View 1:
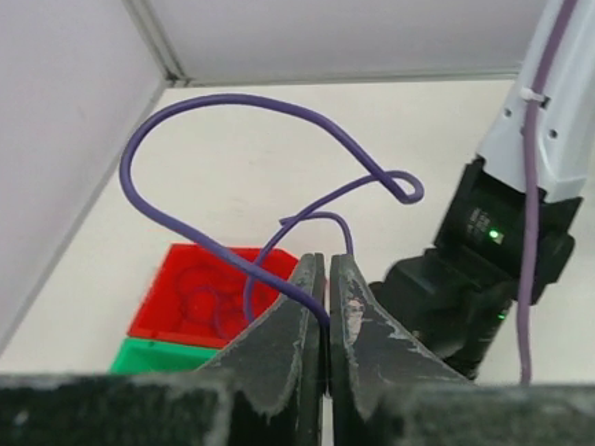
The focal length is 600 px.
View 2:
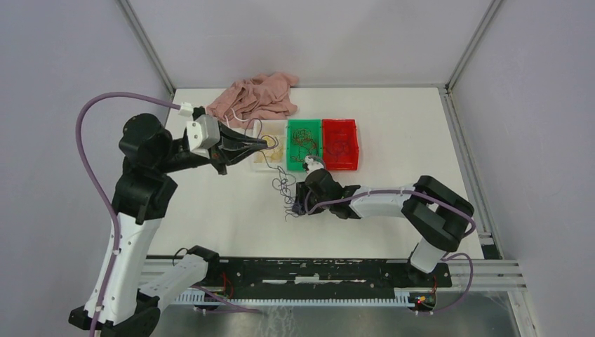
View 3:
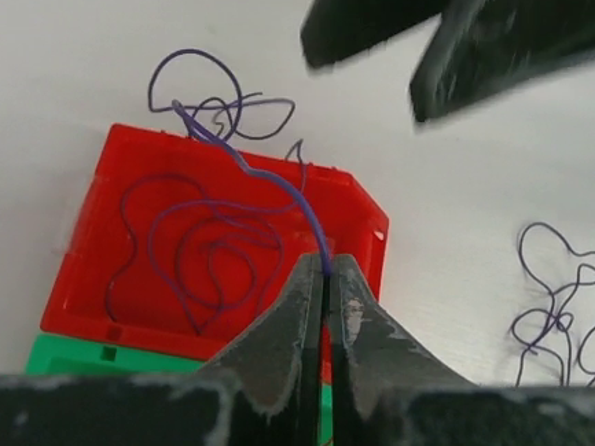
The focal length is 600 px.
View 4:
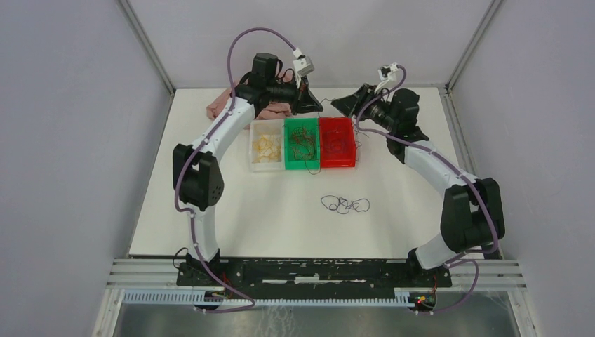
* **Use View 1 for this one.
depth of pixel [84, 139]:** 926 millimeters
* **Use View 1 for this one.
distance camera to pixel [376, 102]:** 872 millimeters
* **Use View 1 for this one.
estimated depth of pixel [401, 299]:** 370 millimeters
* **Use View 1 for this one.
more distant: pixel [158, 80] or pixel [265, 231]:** pixel [158, 80]
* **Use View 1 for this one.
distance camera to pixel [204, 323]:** 711 millimeters
